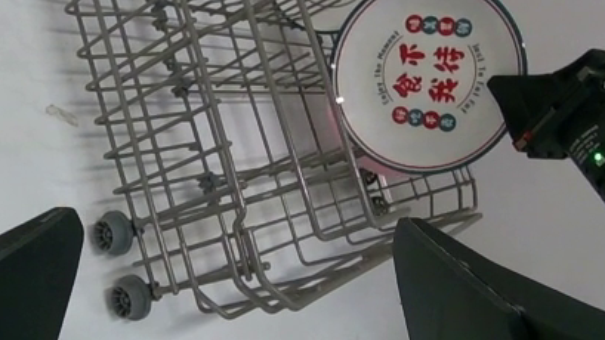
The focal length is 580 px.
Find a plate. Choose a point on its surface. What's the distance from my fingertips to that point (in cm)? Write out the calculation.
Where the fingertips would meet: pixel (233, 224), depth ≈ 14.9 cm
Plate: pixel (420, 49), depth ≈ 59.4 cm
Forward = object depth − fingertip depth = 59.4 − 14.9 = 44.5 cm
Right of the fingertips ≈ 17.3 cm
Down from the fingertips ≈ -12.9 cm
Total distance = √(forward² + right² + down²) = √(44.5² + 17.3² + (-12.9)²) = 49.5 cm
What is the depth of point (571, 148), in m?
0.461
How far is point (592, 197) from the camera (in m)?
0.812
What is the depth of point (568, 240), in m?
0.834
